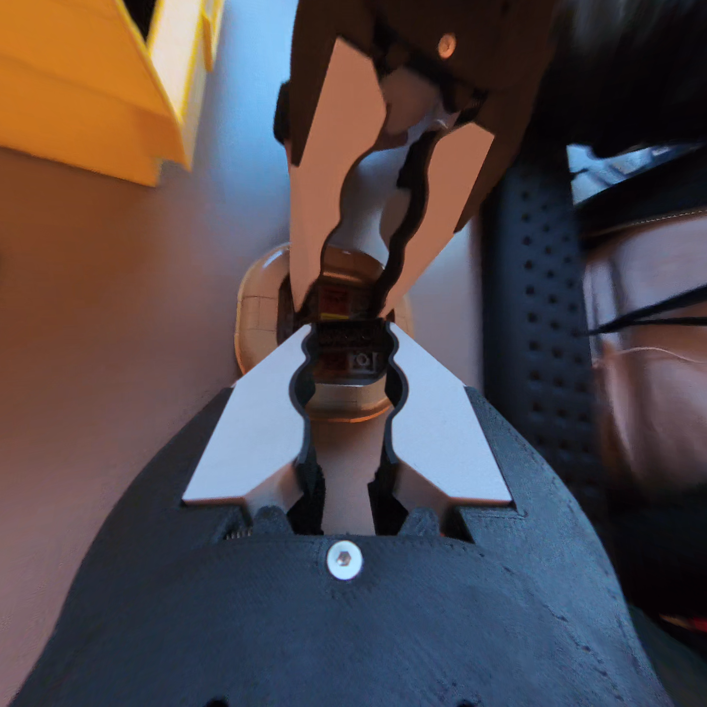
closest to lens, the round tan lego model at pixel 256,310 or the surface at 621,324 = the round tan lego model at pixel 256,310
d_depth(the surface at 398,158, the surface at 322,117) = 4.5 inches
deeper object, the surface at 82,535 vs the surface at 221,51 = the surface at 221,51
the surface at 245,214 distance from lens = 6.5 inches
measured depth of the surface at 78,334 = 4.9 inches
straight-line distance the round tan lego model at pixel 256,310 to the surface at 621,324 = 11.9 inches
